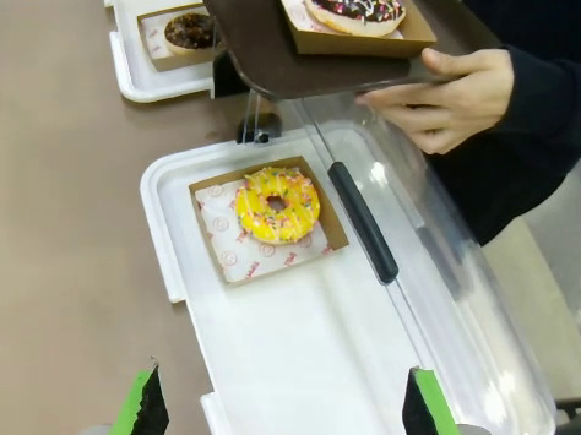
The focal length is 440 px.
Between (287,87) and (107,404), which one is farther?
(107,404)

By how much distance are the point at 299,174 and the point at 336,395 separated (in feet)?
0.821

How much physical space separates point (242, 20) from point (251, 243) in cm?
23.9

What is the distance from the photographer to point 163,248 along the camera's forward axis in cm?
45.3

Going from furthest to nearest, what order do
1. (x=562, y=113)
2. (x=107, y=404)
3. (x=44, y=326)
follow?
(x=44, y=326), (x=107, y=404), (x=562, y=113)

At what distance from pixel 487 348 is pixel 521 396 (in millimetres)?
46

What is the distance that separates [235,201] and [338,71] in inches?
7.98

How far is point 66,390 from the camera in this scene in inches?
15.24

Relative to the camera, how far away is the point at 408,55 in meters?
0.378

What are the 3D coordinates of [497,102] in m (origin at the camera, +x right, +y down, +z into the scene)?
(0.168, -0.097, 0.330)

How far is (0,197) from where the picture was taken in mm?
490

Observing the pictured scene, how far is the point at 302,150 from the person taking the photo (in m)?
0.560

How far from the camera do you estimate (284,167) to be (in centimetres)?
52.3

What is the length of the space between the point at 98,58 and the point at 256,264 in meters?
0.438

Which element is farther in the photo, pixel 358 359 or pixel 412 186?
pixel 358 359

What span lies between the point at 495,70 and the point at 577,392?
1550 mm

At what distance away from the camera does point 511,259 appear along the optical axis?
5.231 ft

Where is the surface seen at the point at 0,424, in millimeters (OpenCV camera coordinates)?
(-300, 208, 354)

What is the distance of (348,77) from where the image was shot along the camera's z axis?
0.348 metres

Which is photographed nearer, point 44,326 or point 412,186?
point 412,186

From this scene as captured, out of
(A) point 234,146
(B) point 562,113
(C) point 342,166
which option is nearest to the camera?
(C) point 342,166

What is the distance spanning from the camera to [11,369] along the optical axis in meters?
0.386

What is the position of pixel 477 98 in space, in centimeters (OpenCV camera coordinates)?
(14.9, -9.7, 32.7)
